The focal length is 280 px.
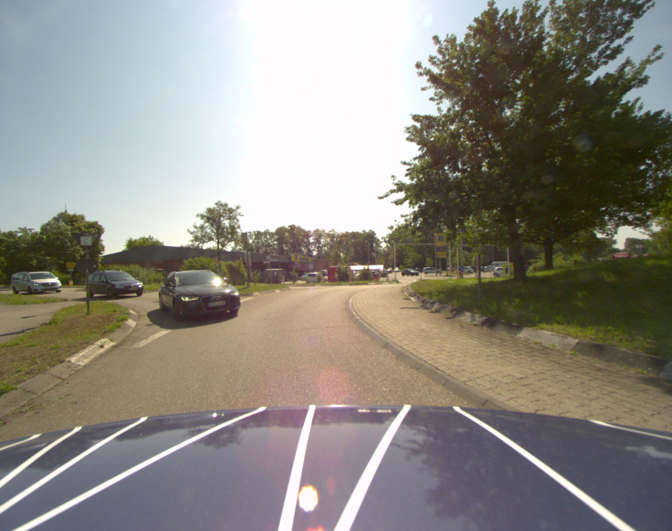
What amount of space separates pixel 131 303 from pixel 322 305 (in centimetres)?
1021

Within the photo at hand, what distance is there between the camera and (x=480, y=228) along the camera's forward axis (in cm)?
1839

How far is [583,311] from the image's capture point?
6842 mm

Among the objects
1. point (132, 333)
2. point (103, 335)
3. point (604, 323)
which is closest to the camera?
point (604, 323)

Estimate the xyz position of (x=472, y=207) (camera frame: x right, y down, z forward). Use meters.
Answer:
(3.89, -1.68, 8.52)

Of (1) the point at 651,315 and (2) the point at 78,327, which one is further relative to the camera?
(2) the point at 78,327

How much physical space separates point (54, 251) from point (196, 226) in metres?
31.8

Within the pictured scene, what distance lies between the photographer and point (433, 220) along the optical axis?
9973 millimetres

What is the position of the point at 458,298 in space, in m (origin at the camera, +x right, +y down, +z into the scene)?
(3.73, 1.02, 9.12)

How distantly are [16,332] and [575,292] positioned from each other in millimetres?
15904

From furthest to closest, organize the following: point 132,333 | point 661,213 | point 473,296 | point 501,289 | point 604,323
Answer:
1. point 661,213
2. point 501,289
3. point 473,296
4. point 132,333
5. point 604,323

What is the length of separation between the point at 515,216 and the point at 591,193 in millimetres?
3569

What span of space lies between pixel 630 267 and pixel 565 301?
4.28 m

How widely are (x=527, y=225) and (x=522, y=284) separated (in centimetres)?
291

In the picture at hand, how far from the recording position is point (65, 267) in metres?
39.9

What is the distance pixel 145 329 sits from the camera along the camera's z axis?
7.62 meters

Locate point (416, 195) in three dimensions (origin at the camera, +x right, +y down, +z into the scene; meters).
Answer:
(2.47, -2.19, 9.12)

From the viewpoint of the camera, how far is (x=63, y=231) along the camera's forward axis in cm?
3359

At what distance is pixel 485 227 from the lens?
1780 centimetres

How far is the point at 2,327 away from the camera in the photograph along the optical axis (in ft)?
26.7

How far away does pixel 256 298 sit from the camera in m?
13.5

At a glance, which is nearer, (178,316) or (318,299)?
(178,316)

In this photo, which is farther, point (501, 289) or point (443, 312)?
point (501, 289)
